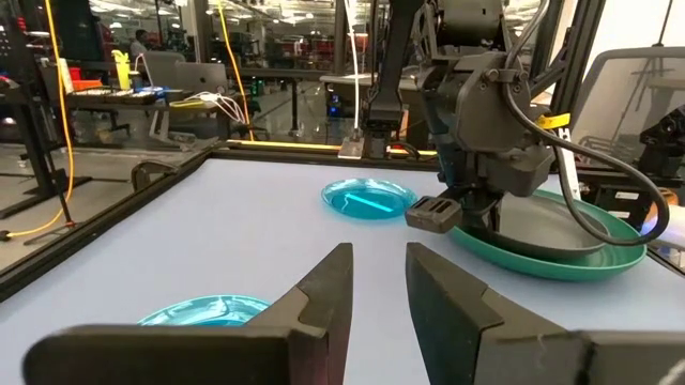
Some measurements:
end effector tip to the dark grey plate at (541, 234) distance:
44.5 cm
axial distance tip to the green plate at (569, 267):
21.2 cm
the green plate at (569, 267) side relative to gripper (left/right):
Right
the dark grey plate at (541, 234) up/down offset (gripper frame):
15.4 cm down
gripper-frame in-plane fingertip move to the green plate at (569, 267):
22.1 cm right, 13.5 cm down
